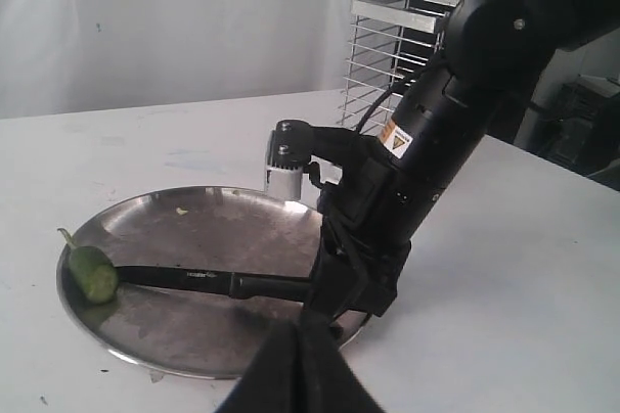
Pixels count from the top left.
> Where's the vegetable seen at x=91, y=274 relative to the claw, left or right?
Left.
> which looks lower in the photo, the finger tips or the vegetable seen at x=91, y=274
The finger tips.
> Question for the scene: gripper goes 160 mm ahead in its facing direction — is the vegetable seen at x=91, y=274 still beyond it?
Yes.
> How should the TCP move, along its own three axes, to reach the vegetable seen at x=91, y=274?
Left 154 mm / down 102 mm / forward 250 mm.
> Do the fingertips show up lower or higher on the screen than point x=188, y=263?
Lower.
